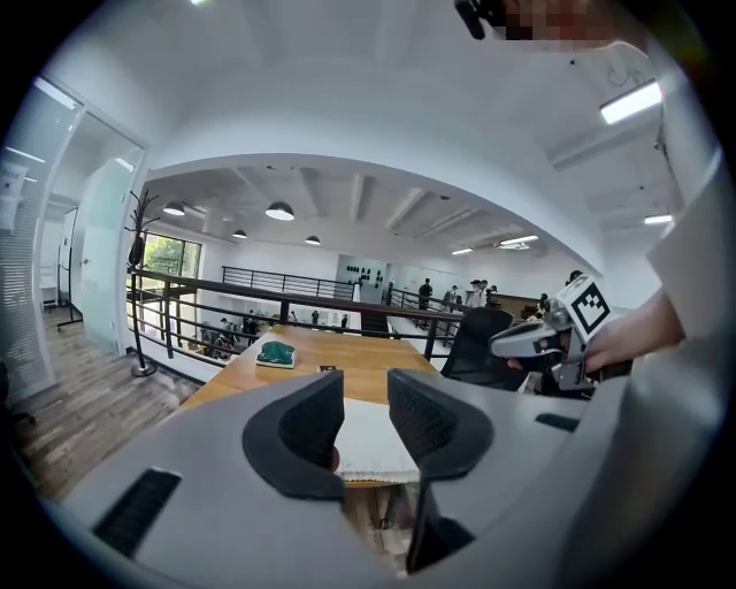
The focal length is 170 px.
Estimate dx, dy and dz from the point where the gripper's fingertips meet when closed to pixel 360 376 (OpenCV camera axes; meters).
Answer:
(-0.022, 0.337, 0.606)

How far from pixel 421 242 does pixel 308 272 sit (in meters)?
5.022

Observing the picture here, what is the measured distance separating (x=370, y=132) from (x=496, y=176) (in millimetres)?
1372

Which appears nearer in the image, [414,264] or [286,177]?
[286,177]

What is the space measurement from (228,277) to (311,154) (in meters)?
7.450

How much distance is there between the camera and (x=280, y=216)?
2831mm

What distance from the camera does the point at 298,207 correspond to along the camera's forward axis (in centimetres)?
559.3

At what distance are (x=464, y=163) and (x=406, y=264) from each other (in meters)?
5.990

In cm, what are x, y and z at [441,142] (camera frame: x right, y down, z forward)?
(74.7, -141.8, 128.8)

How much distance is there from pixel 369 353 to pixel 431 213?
5307 millimetres

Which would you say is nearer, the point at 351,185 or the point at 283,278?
the point at 351,185

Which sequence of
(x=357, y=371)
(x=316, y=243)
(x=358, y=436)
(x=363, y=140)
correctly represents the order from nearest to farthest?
(x=358, y=436) < (x=357, y=371) < (x=363, y=140) < (x=316, y=243)

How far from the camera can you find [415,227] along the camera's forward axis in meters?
6.373

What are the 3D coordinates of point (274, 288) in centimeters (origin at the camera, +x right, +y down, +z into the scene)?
(-368.8, -2.4, 668.8)

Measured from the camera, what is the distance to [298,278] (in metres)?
6.839

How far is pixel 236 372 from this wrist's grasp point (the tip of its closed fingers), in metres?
0.717

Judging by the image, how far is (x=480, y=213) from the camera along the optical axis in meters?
4.049

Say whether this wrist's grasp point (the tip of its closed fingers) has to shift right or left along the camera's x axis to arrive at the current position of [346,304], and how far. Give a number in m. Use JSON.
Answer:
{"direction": "left", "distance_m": 0.142}

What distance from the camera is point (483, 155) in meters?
1.354

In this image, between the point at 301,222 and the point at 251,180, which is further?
the point at 301,222

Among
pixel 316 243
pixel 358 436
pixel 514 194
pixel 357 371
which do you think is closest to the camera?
pixel 358 436

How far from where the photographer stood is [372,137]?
121.1cm

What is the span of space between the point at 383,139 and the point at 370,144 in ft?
0.437

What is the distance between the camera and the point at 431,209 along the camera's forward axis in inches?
187.38

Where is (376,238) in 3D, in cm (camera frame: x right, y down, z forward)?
(54.2, -209.2, 703.1)

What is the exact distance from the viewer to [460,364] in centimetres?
82.1

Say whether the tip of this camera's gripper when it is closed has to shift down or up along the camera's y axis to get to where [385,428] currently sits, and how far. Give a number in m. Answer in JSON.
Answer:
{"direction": "down", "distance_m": 0.345}
